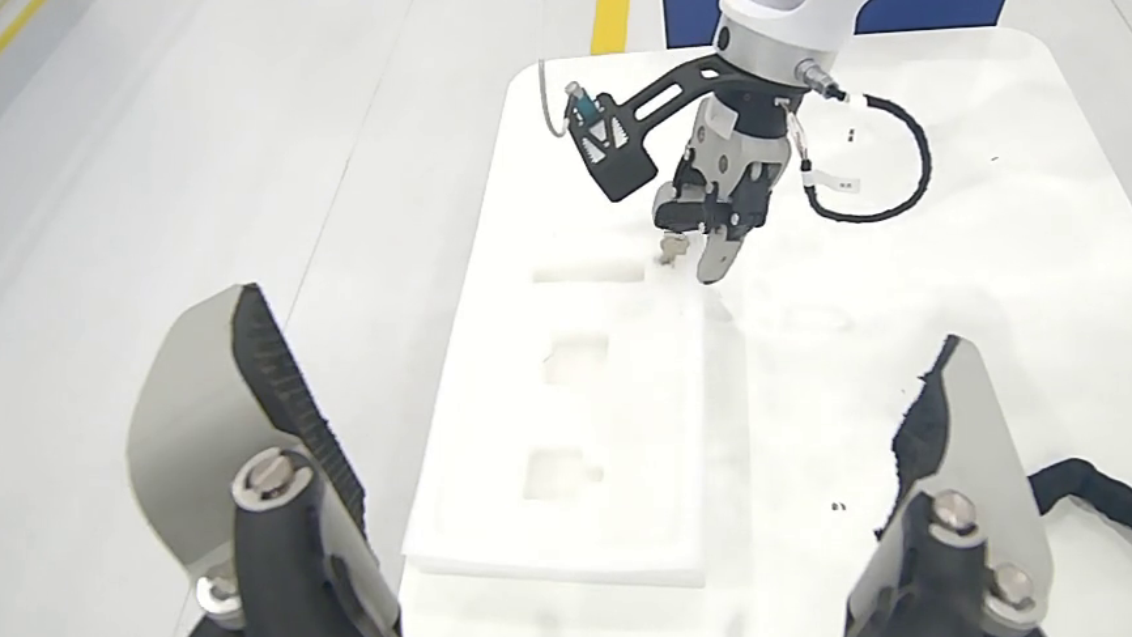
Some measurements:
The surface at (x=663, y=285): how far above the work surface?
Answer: It's 3.2 centimetres up.
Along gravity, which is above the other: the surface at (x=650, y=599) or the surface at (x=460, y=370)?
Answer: It's the surface at (x=460, y=370).
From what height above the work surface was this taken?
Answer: It's 44.9 centimetres up.
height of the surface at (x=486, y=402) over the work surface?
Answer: It's 2.9 centimetres up.
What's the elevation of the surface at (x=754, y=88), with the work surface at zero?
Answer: It's 20.8 centimetres up.
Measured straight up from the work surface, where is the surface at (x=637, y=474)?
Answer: Its height is 3.3 centimetres.
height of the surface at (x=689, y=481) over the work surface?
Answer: It's 3.9 centimetres up.
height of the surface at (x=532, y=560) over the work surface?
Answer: It's 3.5 centimetres up.
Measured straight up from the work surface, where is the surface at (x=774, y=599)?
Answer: Its height is 0.0 centimetres.
